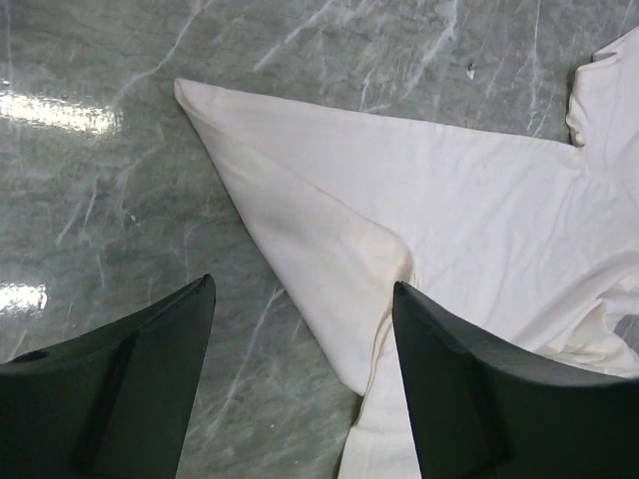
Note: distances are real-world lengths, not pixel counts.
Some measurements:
Going straight from the spot at (546, 18) to the spot at (512, 126) covers 4.2 inches.
Comparing the spot at (546, 18) with the spot at (438, 78), the nearer to the camera is the spot at (438, 78).
Of the spot at (512, 126) and the spot at (398, 23), the one sitting further away is the spot at (512, 126).
The straight-line distance between the spot at (437, 45) and the spot at (438, 78) is 1.0 inches.
The nearer to the camera, of the spot at (437, 45) and the spot at (211, 360), is the spot at (211, 360).
